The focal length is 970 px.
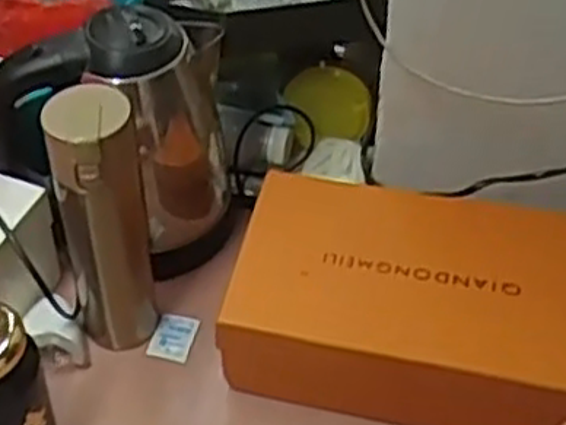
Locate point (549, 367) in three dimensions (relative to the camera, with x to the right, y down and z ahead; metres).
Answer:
(0.187, 0.109, 0.709)

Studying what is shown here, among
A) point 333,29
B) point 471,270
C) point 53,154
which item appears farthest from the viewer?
point 333,29

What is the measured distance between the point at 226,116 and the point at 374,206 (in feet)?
0.731

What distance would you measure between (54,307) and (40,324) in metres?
0.022

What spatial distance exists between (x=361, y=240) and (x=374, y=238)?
11 mm

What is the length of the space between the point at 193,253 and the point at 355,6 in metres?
0.267

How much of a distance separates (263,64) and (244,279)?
280 millimetres

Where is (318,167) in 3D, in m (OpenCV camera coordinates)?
(0.035, -0.045, 0.975)

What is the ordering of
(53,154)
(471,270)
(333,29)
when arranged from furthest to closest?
(333,29), (471,270), (53,154)

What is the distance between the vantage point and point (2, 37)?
2.871 ft

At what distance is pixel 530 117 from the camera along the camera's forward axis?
71.7 centimetres

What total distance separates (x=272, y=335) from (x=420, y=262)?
0.133m

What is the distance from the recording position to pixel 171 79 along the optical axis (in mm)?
788

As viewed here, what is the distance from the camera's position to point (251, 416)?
78.5 centimetres

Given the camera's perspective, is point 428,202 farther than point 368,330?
Yes

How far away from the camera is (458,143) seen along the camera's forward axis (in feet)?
2.557

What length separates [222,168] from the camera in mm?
951

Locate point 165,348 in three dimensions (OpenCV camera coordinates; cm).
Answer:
(-10.1, 11.6, 82.6)

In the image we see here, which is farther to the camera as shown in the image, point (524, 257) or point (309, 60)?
point (309, 60)

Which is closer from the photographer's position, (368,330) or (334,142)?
(368,330)

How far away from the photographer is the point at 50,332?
2.595 ft

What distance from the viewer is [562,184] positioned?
0.819m

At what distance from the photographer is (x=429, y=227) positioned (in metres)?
0.794
